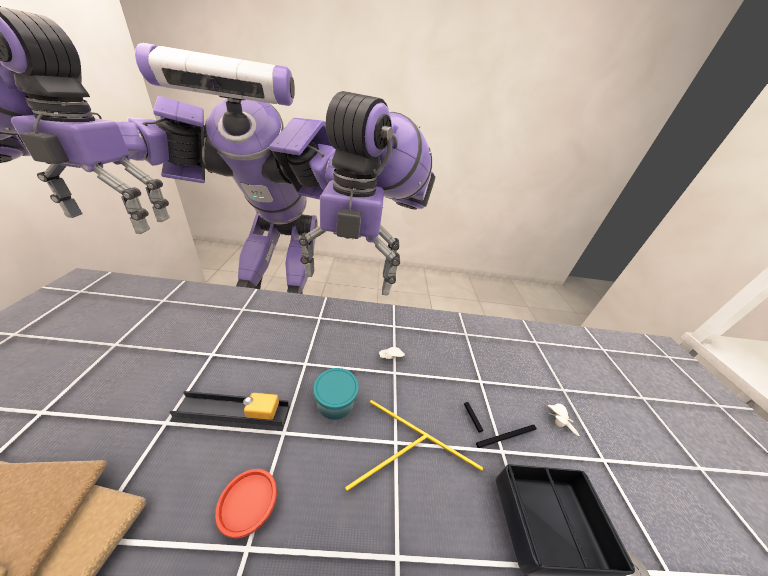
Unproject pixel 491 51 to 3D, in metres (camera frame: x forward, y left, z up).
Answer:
(1.570, -0.620, 1.365)

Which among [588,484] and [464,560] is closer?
[464,560]

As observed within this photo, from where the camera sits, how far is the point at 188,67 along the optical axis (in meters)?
0.614

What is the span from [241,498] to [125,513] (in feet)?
0.451

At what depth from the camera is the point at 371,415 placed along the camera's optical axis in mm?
533

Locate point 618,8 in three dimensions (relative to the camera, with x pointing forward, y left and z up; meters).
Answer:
(1.457, -1.257, 1.498)

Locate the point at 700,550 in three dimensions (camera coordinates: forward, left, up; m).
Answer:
(0.427, -0.497, -0.412)

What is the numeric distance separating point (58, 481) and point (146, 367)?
21.6 cm

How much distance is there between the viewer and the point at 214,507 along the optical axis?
15.42 inches

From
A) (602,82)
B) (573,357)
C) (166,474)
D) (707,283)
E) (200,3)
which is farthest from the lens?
(602,82)

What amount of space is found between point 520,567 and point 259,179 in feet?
3.479

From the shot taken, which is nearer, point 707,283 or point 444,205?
point 707,283

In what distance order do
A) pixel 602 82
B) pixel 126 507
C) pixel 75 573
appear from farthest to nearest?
pixel 602 82, pixel 126 507, pixel 75 573

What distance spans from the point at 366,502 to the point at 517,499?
0.247m

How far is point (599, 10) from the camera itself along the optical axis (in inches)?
57.60

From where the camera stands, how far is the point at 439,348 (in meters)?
0.699

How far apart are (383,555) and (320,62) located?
2.142 metres

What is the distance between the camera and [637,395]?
2.170ft

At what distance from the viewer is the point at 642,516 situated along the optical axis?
0.454 meters

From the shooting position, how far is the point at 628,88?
65.21 inches

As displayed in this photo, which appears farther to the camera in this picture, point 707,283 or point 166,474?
point 707,283

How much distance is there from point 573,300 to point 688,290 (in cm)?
104.1

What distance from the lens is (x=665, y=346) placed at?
83.0 cm
